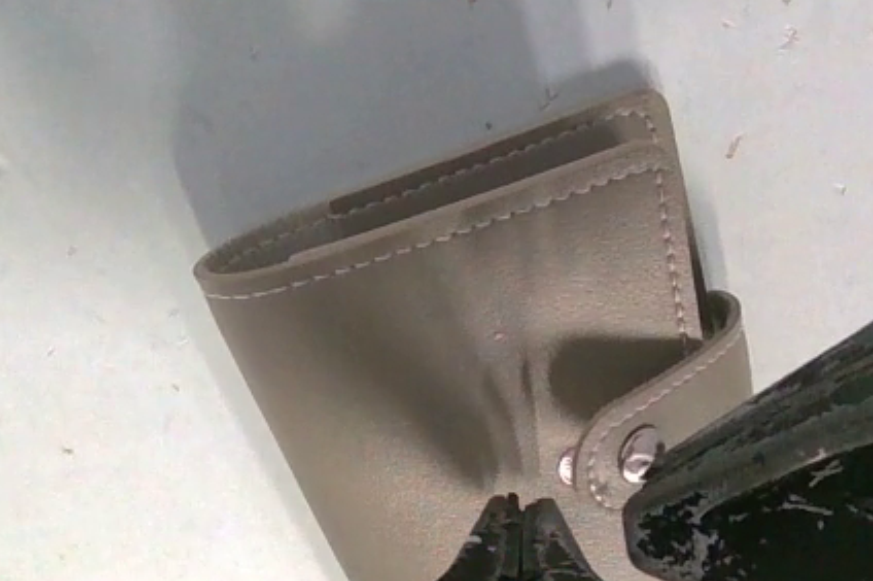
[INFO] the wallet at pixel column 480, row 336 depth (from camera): 0.141 metres.
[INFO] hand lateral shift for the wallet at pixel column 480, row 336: 0.007 metres left.
